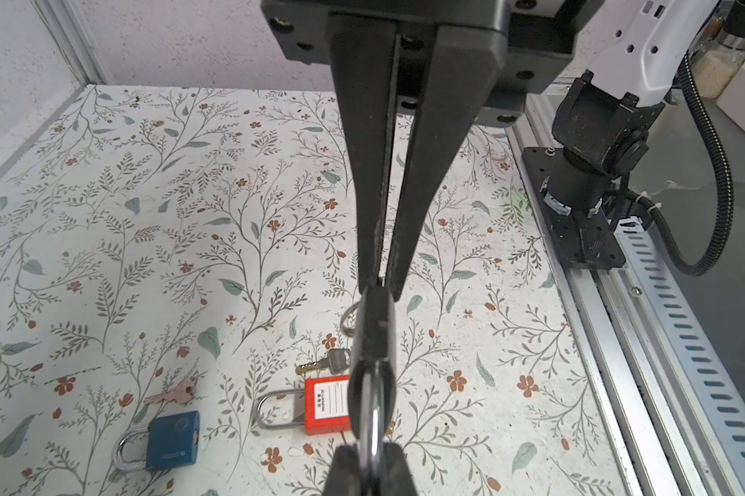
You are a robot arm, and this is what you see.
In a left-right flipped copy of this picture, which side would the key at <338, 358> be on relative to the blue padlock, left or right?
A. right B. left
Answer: B
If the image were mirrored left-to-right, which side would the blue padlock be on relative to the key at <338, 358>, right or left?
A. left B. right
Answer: B
